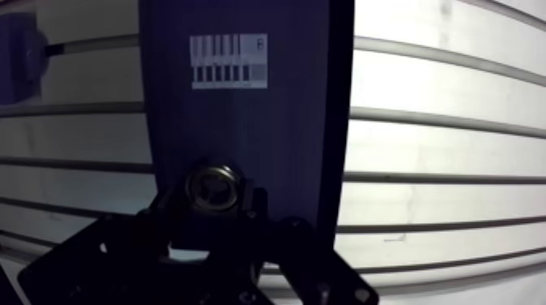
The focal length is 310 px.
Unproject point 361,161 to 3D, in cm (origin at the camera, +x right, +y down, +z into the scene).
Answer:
(6.9, 0.0, 22.8)

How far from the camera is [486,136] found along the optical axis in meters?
0.218

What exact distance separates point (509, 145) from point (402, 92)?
12.7 centimetres

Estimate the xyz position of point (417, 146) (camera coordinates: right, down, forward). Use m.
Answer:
(0.114, -0.011, 0.223)

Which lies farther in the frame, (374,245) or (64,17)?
(374,245)

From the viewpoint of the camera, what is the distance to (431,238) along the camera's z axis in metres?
0.259

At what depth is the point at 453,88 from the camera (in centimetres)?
20.2

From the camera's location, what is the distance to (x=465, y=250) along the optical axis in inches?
10.48

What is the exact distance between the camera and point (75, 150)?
227 millimetres

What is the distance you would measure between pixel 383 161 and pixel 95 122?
227 mm

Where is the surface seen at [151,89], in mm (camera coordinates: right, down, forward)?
(-81, -49, 200)

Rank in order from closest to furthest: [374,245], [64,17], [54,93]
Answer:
1. [64,17]
2. [54,93]
3. [374,245]

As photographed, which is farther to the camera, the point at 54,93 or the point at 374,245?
the point at 374,245

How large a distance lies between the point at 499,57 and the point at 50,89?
36.6cm

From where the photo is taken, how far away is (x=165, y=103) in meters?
0.204

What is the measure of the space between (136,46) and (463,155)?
269 mm

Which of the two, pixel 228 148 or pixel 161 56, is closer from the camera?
pixel 161 56

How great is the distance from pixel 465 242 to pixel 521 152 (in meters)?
0.106

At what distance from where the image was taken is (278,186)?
0.229 meters

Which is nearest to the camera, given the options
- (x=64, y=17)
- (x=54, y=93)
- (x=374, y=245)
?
(x=64, y=17)

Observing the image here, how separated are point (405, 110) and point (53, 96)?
0.279 meters

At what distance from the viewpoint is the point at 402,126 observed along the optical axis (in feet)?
0.711

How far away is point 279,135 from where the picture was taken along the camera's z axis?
0.703ft
